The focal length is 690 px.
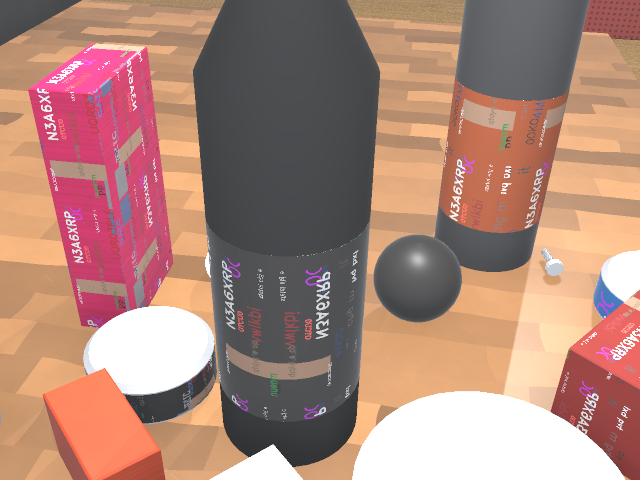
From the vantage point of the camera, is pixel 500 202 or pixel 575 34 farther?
pixel 500 202

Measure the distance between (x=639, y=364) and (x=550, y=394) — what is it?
0.083 m

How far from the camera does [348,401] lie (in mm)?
411

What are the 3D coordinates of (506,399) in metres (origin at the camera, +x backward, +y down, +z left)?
(-0.444, 0.103, -0.121)

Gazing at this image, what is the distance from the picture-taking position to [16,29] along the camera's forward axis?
1103 millimetres

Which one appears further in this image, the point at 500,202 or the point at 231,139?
the point at 500,202

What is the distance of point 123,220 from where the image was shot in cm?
47.5

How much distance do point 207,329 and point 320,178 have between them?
196 millimetres

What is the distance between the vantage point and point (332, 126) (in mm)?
299

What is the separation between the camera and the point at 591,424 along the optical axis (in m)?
0.418

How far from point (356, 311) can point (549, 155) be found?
0.831 feet

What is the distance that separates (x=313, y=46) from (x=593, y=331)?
25.8 centimetres

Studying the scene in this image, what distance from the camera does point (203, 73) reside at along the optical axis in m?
0.304

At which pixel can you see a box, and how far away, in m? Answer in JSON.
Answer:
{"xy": [105, 178], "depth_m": 0.443}

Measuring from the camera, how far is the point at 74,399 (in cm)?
38.7

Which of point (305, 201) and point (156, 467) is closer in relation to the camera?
point (305, 201)

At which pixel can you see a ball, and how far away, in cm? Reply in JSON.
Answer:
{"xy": [417, 278], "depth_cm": 48.9}

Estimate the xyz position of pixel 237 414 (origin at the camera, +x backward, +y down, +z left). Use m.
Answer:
(-0.407, 0.103, 0.049)

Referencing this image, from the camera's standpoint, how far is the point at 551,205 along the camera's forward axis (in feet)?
2.246
